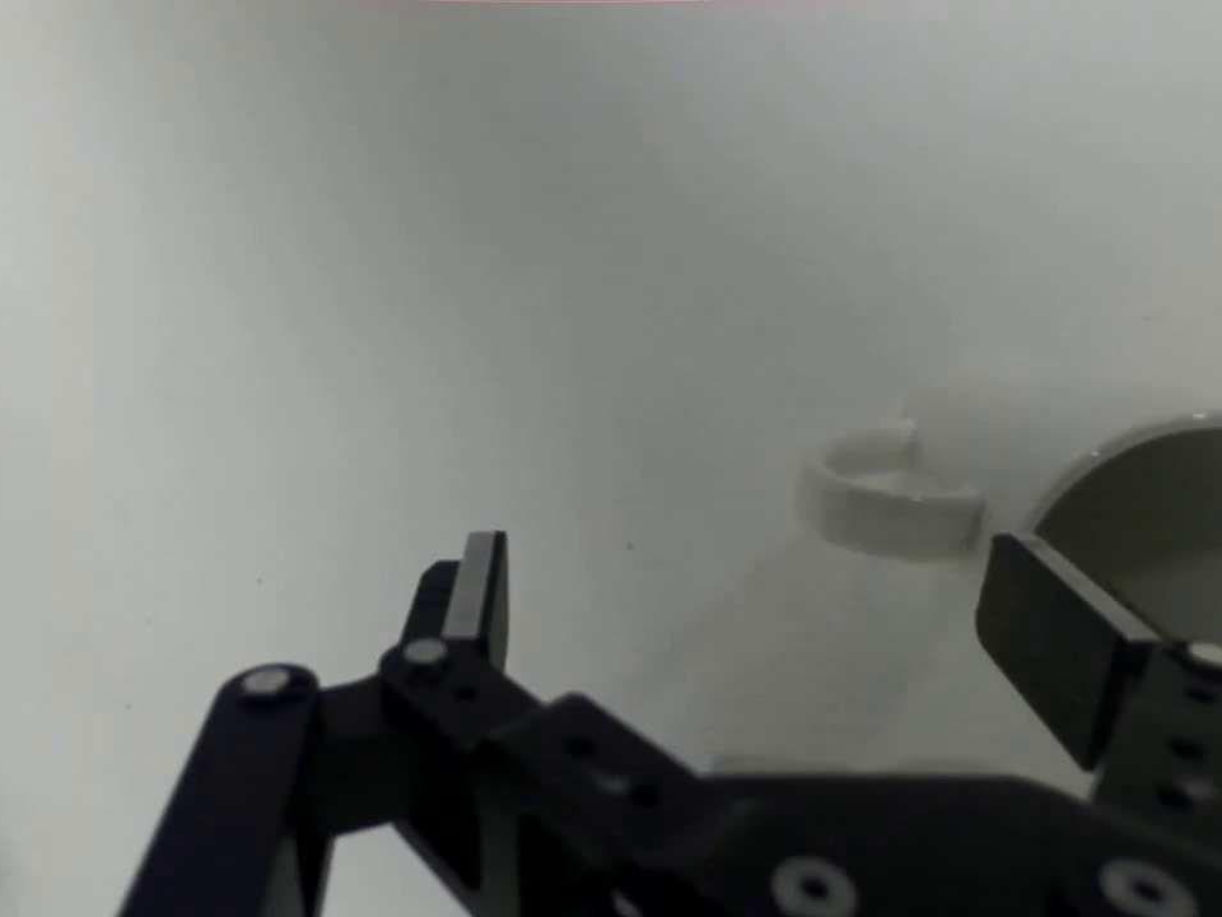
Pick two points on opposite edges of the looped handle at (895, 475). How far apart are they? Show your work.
Actual span ~ 4.4 cm
Edges: (882, 557), (904, 421)
Apparent span = sqrt((904 - 882)**2 + (557 - 421)**2) = 138 px
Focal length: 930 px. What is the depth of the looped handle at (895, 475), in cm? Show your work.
Depth = focal length * actual span / apparent span = 930 * 4.4 / 138 = 29.7 cm
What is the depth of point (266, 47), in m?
0.260
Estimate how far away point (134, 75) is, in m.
0.263
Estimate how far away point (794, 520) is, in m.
0.300
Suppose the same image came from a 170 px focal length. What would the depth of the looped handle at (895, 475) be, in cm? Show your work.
Depth = focal length * actual span / apparent span = 170 * 4.4 / 138 = 5.4 cm
